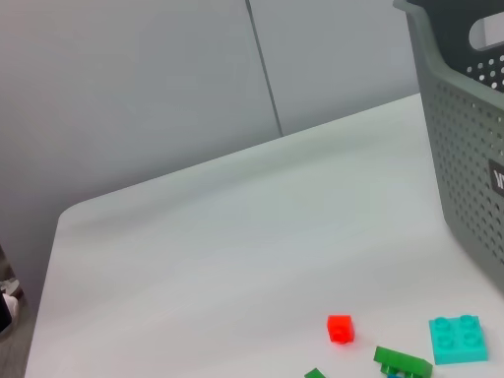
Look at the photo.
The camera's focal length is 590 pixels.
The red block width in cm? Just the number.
1.7
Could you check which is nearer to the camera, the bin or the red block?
bin
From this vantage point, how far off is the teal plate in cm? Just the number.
37.7
